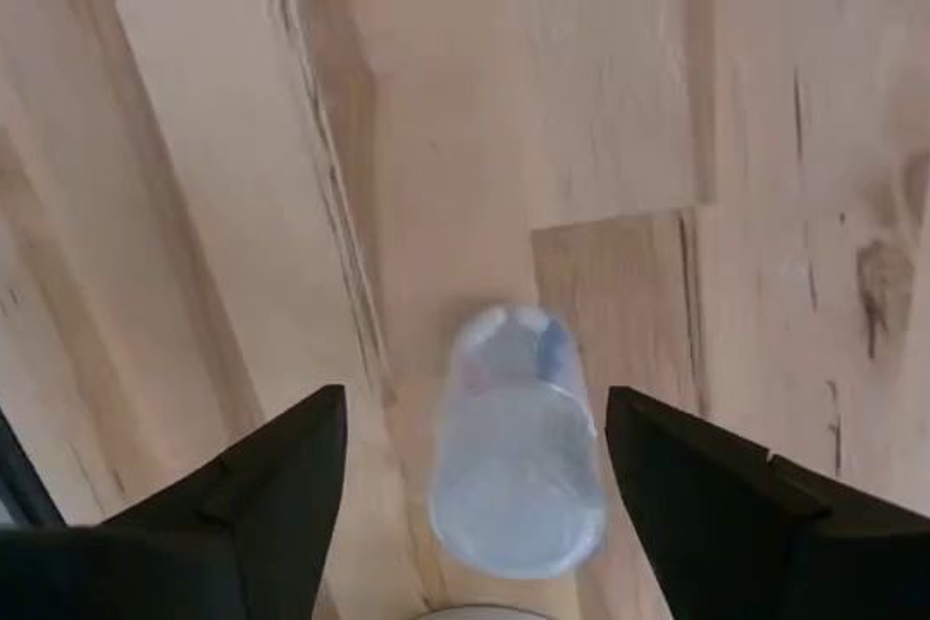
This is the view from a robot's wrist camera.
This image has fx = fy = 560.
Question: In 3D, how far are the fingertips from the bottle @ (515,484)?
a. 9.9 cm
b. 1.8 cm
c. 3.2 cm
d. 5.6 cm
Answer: b. 1.8 cm

